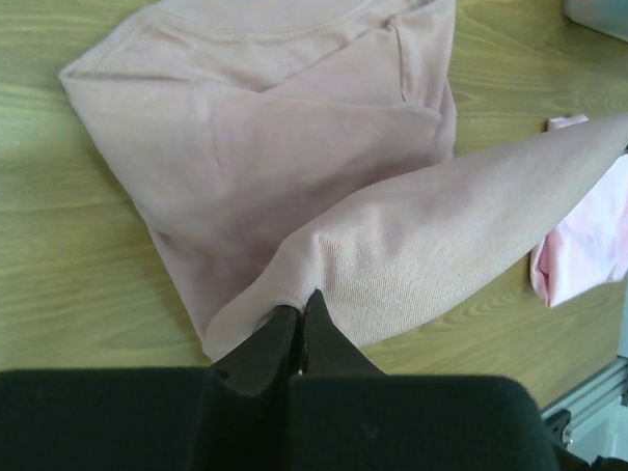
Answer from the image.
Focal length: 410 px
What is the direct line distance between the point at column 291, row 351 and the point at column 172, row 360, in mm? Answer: Approximately 193 mm.
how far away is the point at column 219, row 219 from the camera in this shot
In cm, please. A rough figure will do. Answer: Its depth is about 25 cm.
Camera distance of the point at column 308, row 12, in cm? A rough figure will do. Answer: Somewhere near 27 cm.
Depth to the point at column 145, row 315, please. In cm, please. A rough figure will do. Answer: That's 24 cm.
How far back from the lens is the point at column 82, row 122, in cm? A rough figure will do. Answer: The camera is 21 cm from the point at column 82, row 122.
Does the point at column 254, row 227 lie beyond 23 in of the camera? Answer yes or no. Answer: no
